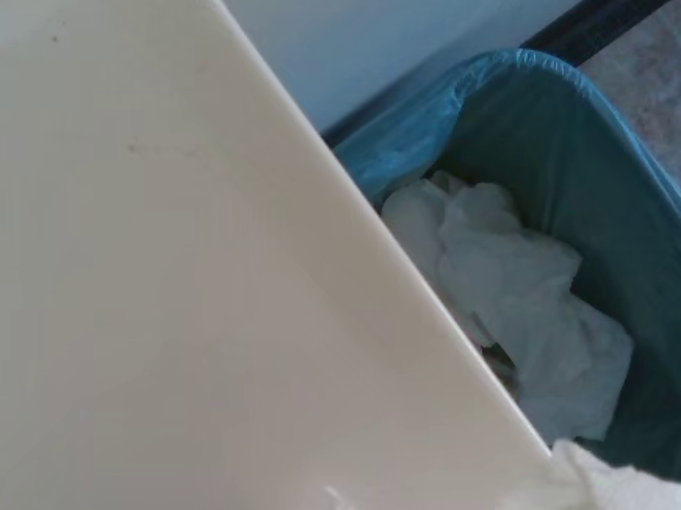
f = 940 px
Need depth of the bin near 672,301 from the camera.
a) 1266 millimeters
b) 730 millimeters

b

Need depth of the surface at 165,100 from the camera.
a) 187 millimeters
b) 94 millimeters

a

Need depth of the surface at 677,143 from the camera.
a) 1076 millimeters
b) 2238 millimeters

a

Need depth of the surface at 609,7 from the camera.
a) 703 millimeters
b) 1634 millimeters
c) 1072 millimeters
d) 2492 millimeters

c

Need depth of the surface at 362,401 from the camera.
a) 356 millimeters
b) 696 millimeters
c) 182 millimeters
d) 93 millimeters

c

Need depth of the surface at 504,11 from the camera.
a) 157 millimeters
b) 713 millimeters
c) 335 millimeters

b

